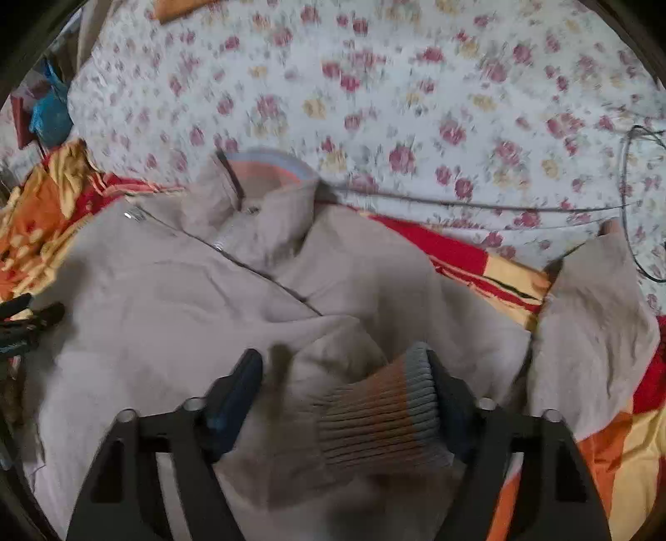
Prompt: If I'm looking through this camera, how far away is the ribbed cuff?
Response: In camera coordinates, the ribbed cuff has a depth of 9.1 centimeters.

